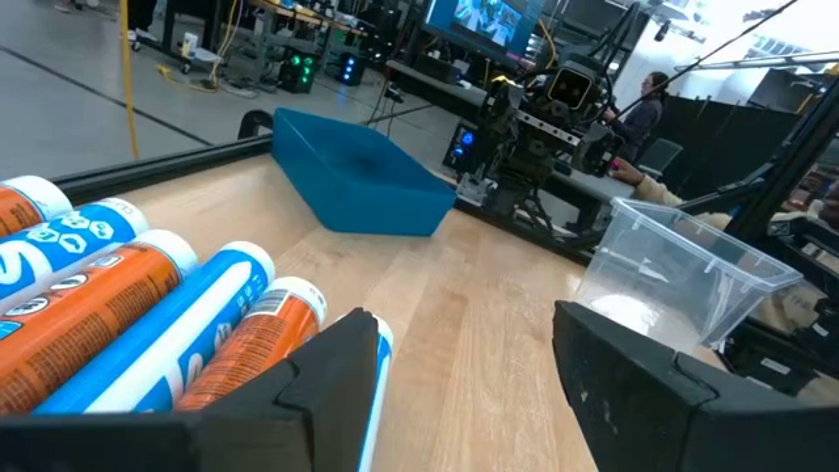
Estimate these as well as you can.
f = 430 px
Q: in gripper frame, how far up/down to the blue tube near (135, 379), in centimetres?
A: down: 7.3
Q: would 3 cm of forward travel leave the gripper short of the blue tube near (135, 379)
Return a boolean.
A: true
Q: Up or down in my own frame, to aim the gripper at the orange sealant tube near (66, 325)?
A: down
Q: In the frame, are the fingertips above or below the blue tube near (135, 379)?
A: above
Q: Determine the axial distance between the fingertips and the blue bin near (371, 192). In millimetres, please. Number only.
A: 368
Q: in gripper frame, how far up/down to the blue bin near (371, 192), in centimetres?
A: down: 5.6
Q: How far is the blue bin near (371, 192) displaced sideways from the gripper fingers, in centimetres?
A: left: 6.9
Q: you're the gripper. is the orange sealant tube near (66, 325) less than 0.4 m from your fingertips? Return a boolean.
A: true
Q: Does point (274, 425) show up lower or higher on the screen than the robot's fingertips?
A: lower
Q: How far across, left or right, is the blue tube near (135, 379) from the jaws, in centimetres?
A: left: 14.5
